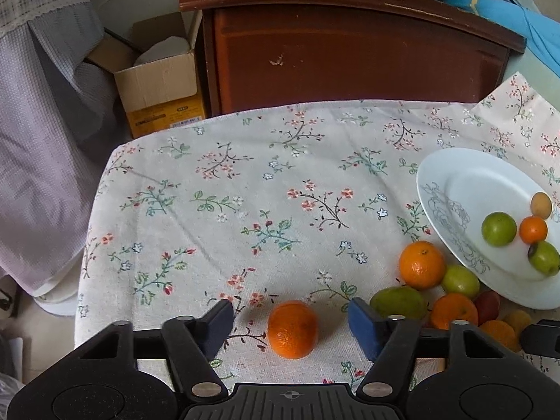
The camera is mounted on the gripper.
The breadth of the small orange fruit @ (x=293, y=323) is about 1.1 inches.
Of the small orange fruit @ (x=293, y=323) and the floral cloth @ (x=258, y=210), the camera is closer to the small orange fruit.
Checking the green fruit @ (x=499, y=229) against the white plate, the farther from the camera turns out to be the white plate.
